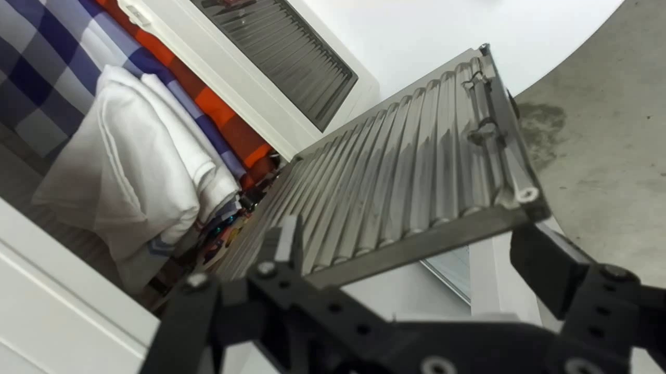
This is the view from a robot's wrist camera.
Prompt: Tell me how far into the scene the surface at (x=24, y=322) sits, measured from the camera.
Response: 16.5 cm.

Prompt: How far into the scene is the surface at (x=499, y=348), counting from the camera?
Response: 8.8 cm.

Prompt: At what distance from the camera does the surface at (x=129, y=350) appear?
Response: 18.6 cm.

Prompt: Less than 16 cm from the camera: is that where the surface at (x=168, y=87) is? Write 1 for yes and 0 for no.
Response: 0

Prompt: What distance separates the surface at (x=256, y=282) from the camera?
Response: 11.0 cm.

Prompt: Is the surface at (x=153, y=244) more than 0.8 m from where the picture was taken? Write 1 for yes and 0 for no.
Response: 0

